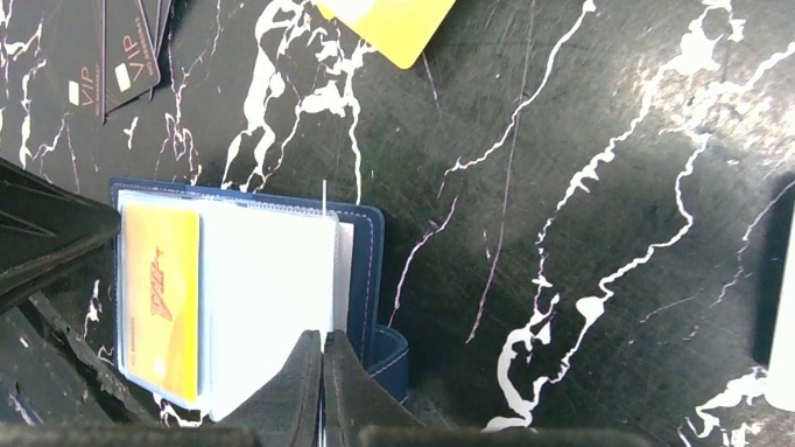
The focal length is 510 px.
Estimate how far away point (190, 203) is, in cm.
21.6
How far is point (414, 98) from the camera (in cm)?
16.5
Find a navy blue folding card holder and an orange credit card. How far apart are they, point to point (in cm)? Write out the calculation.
Navy blue folding card holder: pixel (378, 342), depth: about 18.0 cm
Orange credit card: pixel (159, 228), depth: about 22.7 cm
Offset in the image plane: about 10.4 cm
Depth offset = 22.7 - 18.0 = 4.7 cm
Distance = sqrt(offset in the image plane^2 + depth offset^2) = sqrt(10.4^2 + 4.7^2) = 11.4 cm
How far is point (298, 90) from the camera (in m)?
0.19
